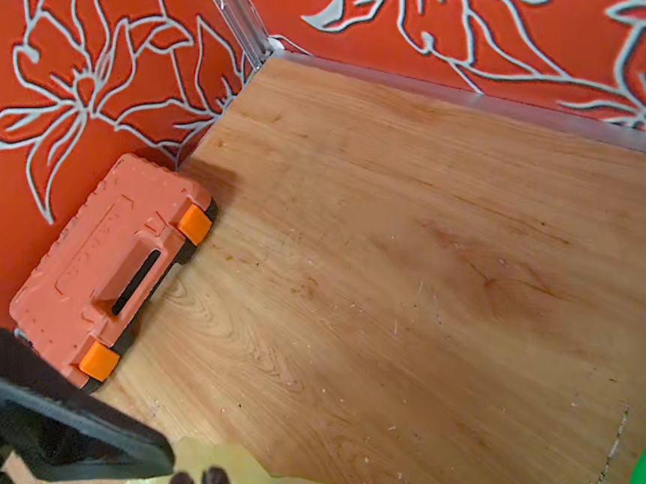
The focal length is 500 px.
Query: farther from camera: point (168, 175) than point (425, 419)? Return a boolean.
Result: true
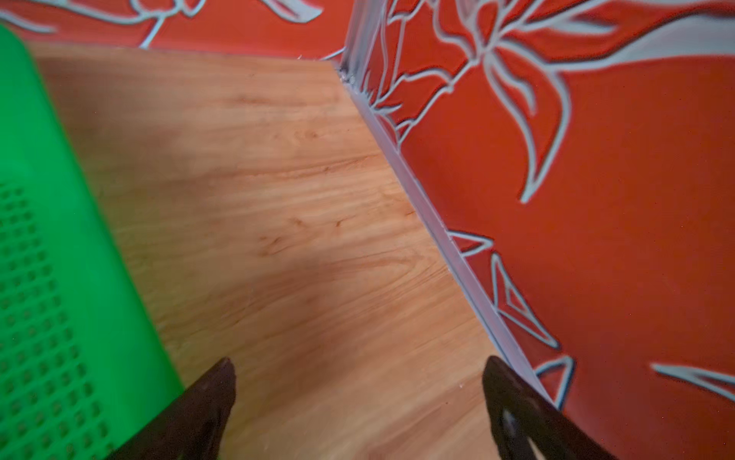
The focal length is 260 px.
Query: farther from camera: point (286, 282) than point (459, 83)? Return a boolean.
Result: false
